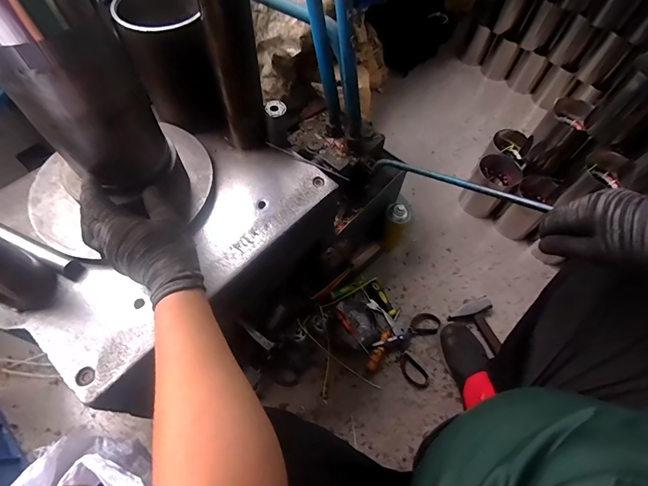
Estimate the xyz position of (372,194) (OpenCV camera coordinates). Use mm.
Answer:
(112, -112, 814)

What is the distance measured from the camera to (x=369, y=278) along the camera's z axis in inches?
38.11

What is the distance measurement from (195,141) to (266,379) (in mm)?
552

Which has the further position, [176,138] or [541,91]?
[541,91]

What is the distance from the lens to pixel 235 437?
302 mm

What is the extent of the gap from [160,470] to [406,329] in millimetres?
720

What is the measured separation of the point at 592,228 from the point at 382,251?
2.117 feet

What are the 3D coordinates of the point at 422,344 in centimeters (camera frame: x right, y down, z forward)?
(25.2, 26.2, 90.3)

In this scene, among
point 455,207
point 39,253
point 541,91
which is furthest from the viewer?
point 541,91

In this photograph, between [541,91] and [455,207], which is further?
[541,91]

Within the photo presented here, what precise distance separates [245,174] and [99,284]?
0.270 metres

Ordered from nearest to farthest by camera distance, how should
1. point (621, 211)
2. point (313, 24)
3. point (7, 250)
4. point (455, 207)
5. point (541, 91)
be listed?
point (621, 211) → point (7, 250) → point (313, 24) → point (455, 207) → point (541, 91)

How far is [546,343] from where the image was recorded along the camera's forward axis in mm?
685

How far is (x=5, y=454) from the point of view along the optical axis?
709mm

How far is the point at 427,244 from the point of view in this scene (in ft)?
3.435

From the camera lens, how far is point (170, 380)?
1.073 feet

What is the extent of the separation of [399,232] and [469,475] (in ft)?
2.470

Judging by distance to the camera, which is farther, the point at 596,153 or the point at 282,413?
the point at 596,153

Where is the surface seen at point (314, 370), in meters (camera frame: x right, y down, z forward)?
(-0.023, 0.310, 0.858)

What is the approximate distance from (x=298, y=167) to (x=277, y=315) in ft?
1.315

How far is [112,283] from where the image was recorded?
492 mm

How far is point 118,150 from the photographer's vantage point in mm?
409

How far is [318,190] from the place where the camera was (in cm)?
58.4
